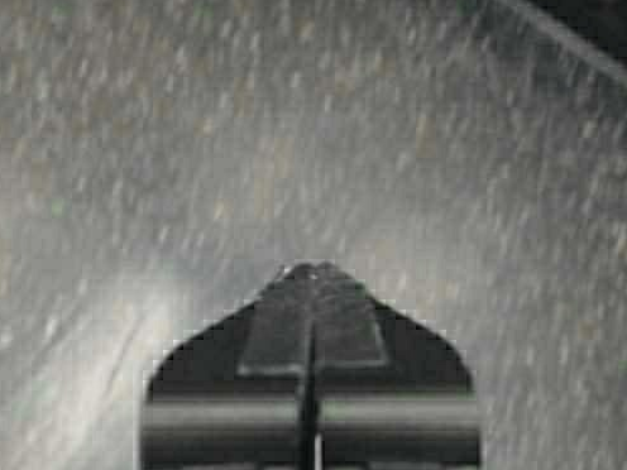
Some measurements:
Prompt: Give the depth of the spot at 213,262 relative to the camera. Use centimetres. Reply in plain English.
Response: Seen from the camera, the spot at 213,262 lies at a depth of 113.5 cm.

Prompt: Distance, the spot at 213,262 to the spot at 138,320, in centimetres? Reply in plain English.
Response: distance from the spot at 213,262 to the spot at 138,320 is roughly 12.7 cm

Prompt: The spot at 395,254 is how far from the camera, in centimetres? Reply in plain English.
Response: In camera coordinates, the spot at 395,254 has a depth of 118.1 cm.

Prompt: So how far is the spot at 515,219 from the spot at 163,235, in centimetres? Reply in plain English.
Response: The direct distance between the spot at 515,219 and the spot at 163,235 works out to 52.2 cm.

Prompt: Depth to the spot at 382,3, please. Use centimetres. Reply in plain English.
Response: From the viewpoint of this photo, the spot at 382,3 is 130.8 cm away.

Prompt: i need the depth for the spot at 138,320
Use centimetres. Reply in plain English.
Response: Along the camera's viewing axis, the spot at 138,320 is 109.4 cm out.

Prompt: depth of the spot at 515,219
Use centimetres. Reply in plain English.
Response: Looking through the camera, the spot at 515,219 is about 123.0 cm away.

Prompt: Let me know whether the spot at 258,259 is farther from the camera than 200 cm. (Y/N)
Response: N.

